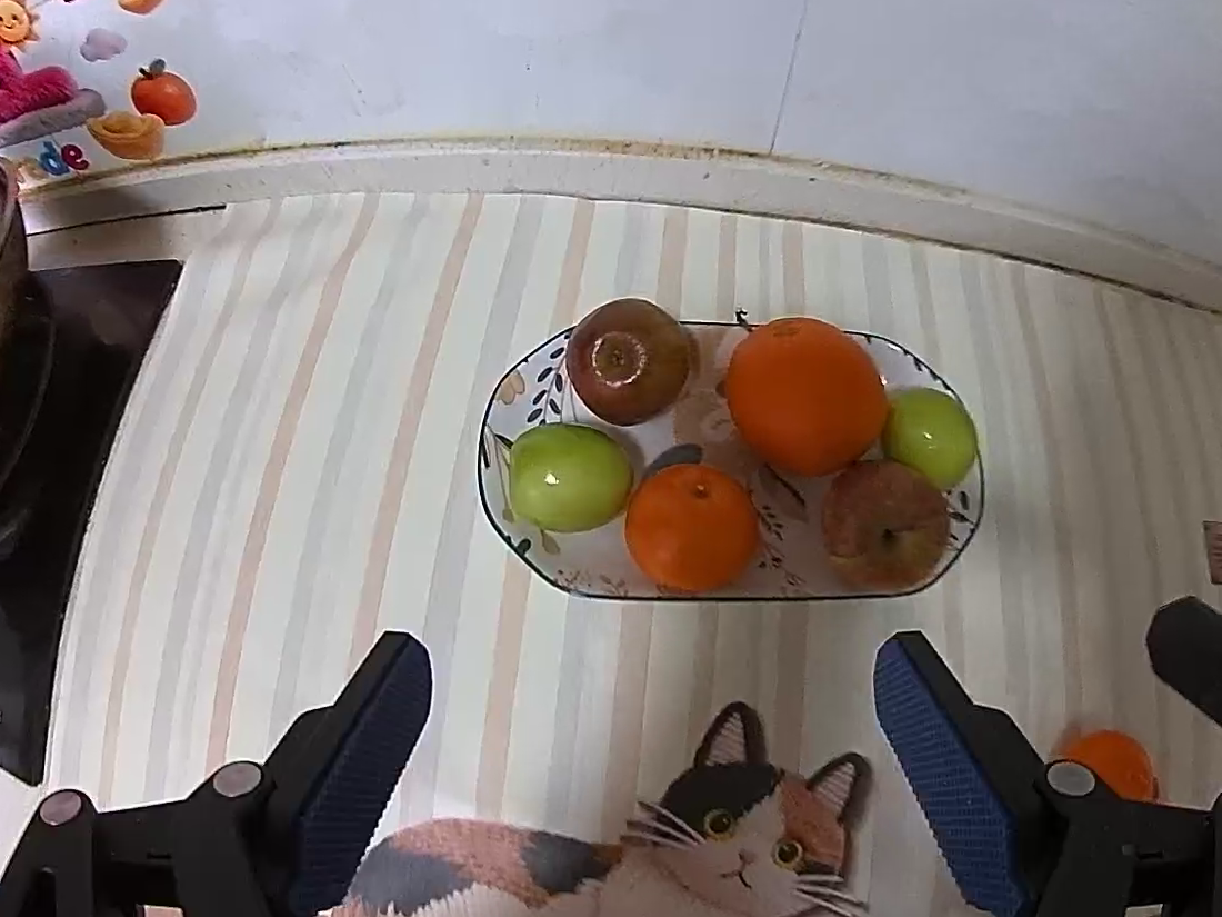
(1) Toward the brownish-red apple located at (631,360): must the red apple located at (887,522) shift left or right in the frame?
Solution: Left.
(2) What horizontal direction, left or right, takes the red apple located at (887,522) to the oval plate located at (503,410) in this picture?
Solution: Left.
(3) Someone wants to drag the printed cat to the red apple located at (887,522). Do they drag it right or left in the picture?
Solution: Right.
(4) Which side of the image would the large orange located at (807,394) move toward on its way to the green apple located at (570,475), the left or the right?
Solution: Left.
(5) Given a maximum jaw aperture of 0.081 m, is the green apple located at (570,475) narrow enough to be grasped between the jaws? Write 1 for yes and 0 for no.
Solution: 1
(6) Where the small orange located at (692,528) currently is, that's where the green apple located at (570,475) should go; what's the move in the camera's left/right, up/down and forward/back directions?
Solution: Right by 0.056 m, down by 0.024 m and back by 0.006 m.
